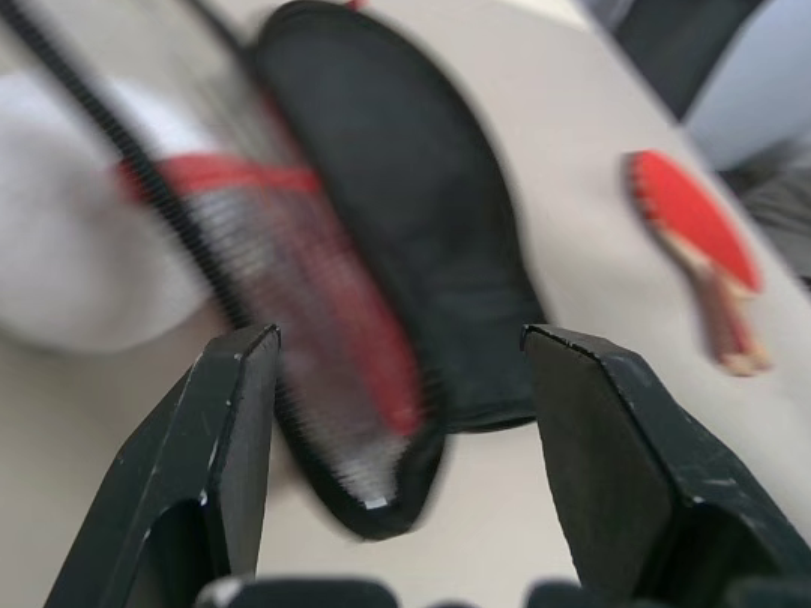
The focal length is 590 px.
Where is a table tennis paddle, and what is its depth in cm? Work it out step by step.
Pixel: (696, 230)
Endpoints: (654, 152), (764, 368)
Size in pixels = √((764 - 654)² + (368 - 152)²) = 242 px
Real size ≈ 20.2 cm
Distance from the camera = focal length × real size / size in pixels = 590 × 20.2 / 242 = 49.2 cm
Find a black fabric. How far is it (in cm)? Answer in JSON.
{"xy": [400, 149], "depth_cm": 33.0}
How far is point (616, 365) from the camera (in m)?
0.08
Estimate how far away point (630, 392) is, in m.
0.07
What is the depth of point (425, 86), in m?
0.38
